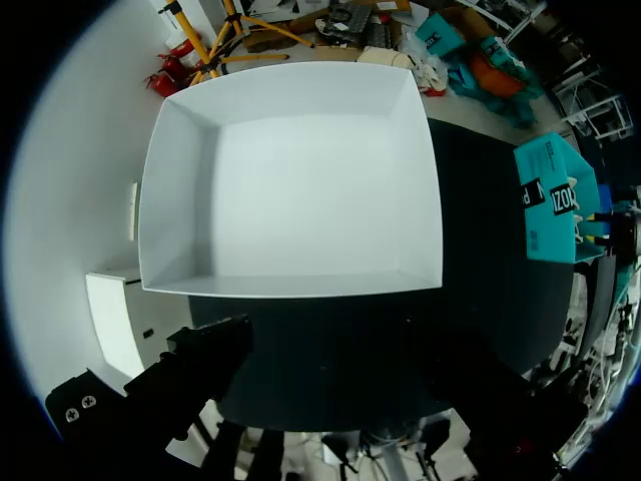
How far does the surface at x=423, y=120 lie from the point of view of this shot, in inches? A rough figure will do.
8 inches
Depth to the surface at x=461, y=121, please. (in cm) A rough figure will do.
108 centimetres
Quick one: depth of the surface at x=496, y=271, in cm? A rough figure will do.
35 centimetres
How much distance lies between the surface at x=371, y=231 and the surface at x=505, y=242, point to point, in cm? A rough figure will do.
33 centimetres
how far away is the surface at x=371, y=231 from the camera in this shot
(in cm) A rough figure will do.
34 centimetres
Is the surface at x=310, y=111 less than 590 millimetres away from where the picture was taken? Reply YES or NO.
YES
